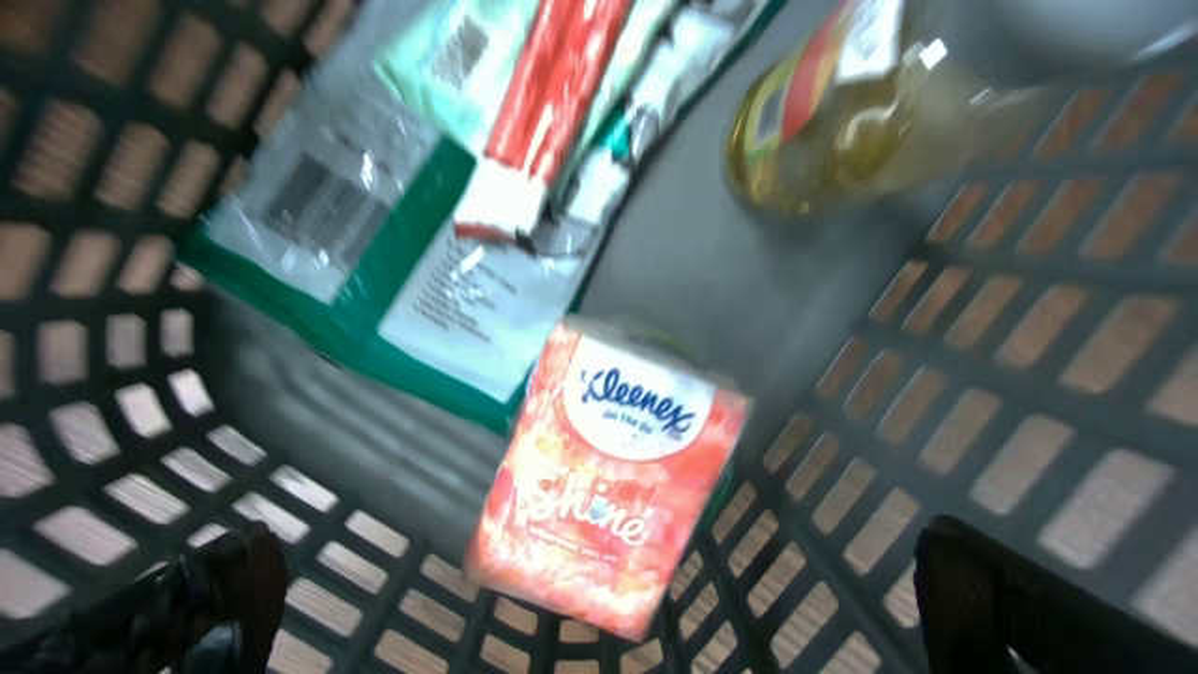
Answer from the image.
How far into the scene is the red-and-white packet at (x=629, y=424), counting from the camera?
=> 15.1 centimetres.
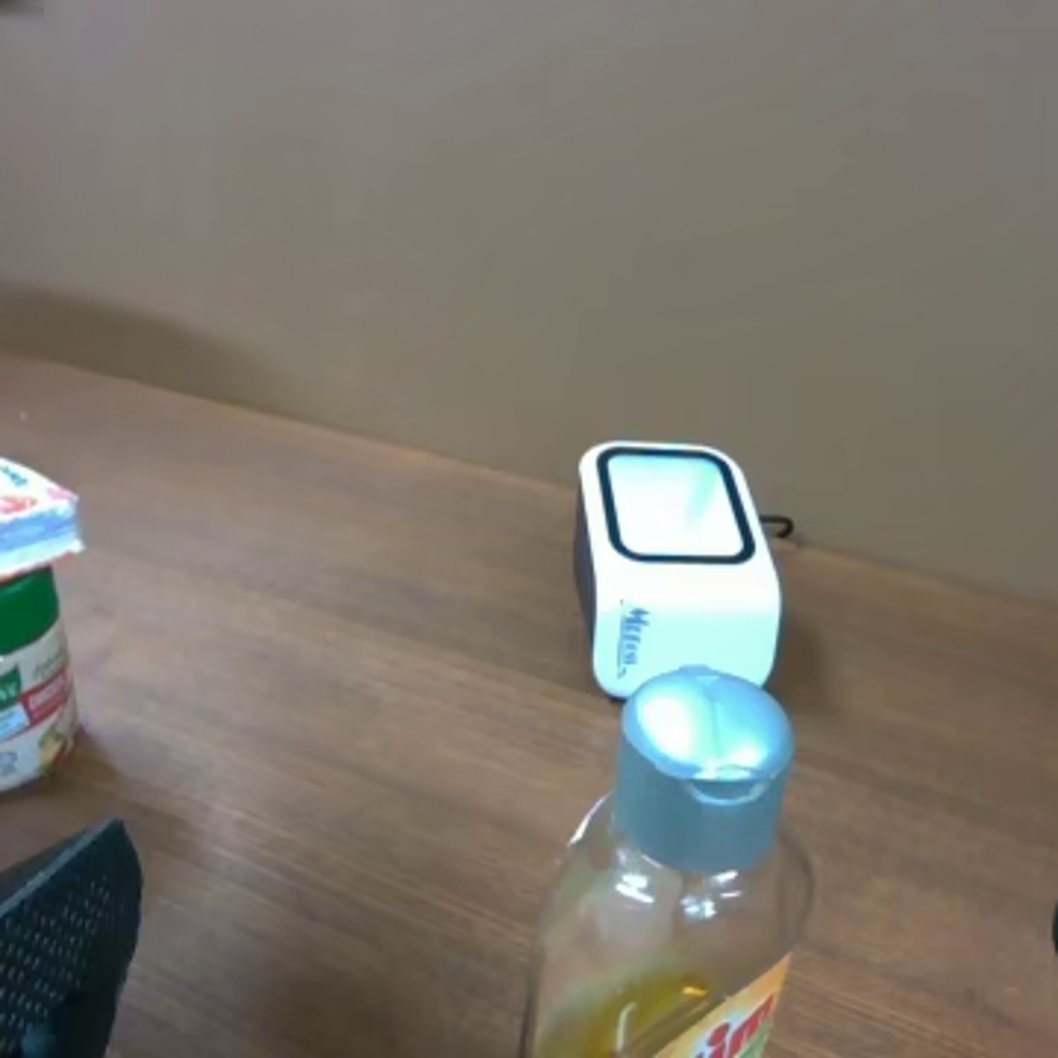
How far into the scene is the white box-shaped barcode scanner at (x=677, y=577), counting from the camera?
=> 44.5 centimetres.
